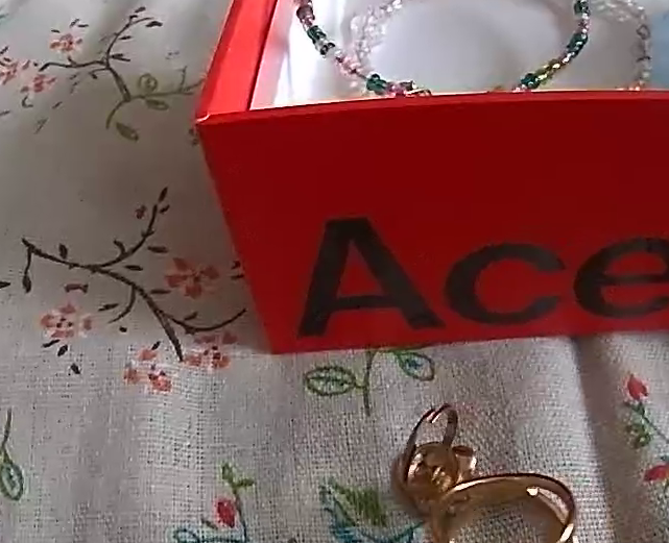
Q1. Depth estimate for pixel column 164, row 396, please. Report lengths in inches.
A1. About 5.6 inches.

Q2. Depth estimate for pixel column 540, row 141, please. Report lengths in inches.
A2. About 4.3 inches.

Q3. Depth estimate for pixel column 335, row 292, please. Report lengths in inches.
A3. About 5.4 inches.

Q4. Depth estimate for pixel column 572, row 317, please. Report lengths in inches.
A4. About 5.5 inches.

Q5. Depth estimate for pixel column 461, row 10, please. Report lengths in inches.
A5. About 6.4 inches.

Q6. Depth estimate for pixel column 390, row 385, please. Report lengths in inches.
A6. About 5.6 inches.

